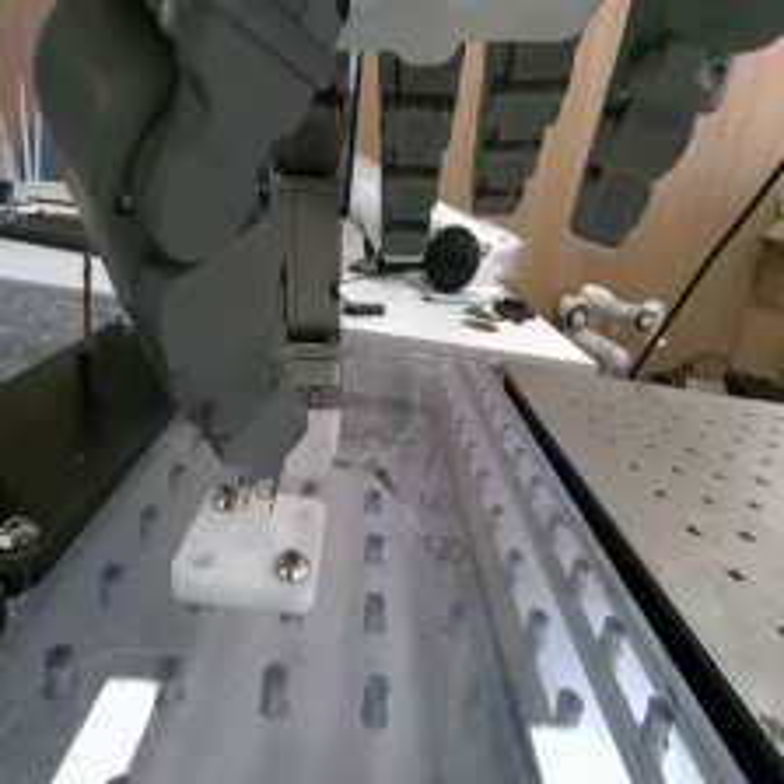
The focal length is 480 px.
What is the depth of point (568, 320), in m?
2.422
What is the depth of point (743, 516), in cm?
22.0
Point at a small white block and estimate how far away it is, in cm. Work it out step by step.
Pixel: (246, 579)
Opposite edges: (182, 541), (321, 559)
Apparent size = sqrt((321 - 182)**2 + (559 - 541)**2) = 140 px
True size ~ 4.0 cm
Depth = focal length * true size / apparent size = 480 * 4.0 / 140 = 13.7 cm
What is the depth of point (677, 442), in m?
0.286
